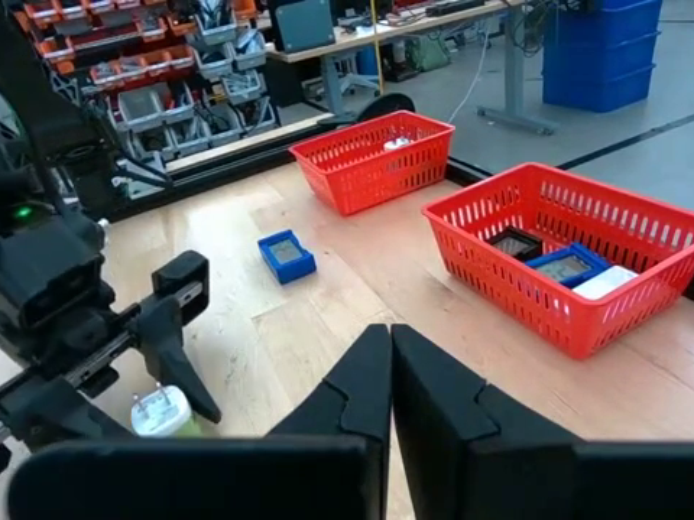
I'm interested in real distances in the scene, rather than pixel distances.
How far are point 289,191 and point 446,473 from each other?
1.734 ft

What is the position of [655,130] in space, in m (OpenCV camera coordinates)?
(1.611, -0.676, 2.445)

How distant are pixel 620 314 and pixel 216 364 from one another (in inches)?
10.26

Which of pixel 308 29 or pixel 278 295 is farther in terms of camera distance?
pixel 308 29

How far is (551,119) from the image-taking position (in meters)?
2.841

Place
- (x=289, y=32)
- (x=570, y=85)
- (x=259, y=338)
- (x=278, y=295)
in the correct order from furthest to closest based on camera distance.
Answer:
(x=570, y=85) > (x=289, y=32) > (x=278, y=295) > (x=259, y=338)

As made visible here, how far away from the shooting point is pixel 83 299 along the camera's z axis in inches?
10.58

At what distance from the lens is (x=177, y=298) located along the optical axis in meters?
0.304

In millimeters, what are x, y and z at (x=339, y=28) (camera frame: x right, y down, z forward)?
(-38, -1075, 2170)

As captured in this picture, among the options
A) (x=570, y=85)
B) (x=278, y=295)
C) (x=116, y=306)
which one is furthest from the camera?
(x=570, y=85)

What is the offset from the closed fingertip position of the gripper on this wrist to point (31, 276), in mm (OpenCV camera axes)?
(-166, -11, 119)

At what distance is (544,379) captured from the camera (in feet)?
0.898

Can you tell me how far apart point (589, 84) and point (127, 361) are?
10.091 ft

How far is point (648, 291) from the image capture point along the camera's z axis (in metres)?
0.262

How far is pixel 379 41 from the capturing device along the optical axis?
2010 millimetres

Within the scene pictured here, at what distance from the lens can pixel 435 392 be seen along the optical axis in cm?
7.1

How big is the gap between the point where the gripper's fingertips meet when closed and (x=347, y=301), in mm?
260

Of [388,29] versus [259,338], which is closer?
[259,338]

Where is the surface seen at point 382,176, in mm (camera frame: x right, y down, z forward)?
(35, -84, 475)

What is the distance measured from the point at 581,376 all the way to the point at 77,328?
29.0 cm

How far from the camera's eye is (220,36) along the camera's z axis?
1.917m

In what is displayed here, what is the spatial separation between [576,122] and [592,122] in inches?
3.31

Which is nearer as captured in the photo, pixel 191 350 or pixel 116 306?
pixel 191 350

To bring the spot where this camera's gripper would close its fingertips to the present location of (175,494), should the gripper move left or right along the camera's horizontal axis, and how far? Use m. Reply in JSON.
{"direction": "left", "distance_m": 0.023}

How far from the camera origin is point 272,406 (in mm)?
291

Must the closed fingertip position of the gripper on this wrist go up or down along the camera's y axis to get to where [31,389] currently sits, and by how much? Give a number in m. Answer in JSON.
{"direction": "down", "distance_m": 0.048}

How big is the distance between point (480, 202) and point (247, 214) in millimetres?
278
